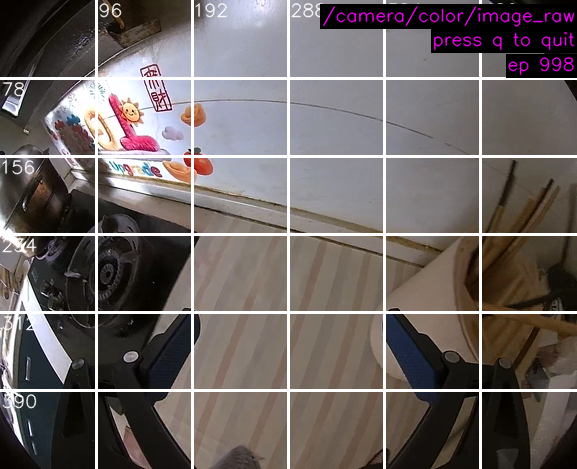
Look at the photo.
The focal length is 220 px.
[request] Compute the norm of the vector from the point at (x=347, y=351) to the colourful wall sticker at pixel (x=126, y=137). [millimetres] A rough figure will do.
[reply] 527
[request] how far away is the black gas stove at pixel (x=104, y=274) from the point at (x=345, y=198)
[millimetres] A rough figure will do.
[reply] 448
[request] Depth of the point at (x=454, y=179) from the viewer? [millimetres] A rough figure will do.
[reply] 184
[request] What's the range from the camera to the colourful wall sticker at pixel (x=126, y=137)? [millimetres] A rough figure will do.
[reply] 292
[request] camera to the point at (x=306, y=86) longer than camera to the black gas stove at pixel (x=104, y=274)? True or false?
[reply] False.
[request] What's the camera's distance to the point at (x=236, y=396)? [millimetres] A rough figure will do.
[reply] 252
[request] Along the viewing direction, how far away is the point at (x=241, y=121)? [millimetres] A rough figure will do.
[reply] 224
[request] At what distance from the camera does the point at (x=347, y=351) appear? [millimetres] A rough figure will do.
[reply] 280
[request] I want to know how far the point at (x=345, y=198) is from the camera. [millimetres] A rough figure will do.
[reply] 282
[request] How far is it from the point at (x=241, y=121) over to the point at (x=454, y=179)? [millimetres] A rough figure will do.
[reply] 252
